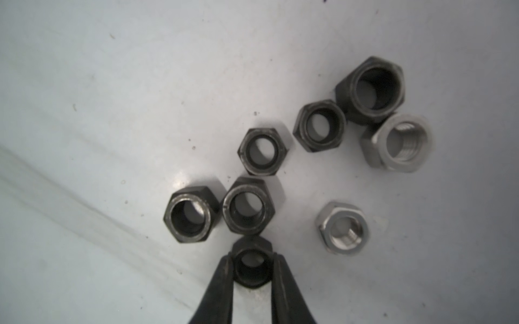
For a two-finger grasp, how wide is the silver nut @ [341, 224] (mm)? roughly 21 millimeters
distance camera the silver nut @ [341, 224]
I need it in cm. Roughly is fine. roughly 9 centimeters
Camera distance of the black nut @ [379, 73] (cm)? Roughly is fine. roughly 8 centimeters
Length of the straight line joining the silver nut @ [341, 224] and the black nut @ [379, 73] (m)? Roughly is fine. roughly 0.07 meters
